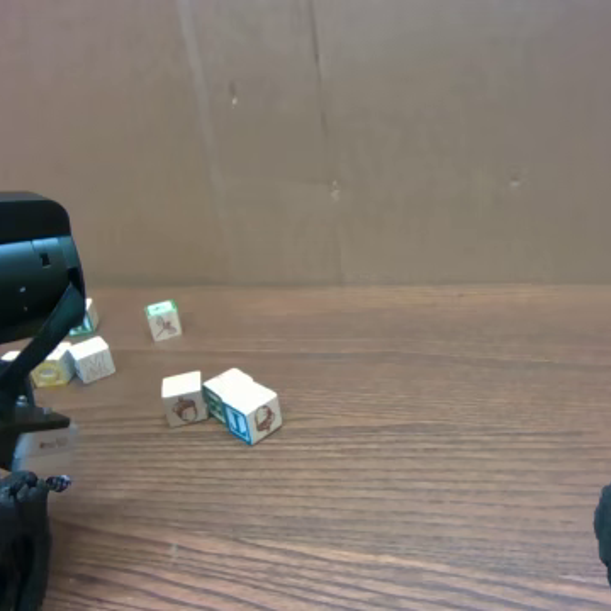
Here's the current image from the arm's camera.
The lettered cube at (x=252, y=406) is located 12.3 inches from the end effector's fingertips.
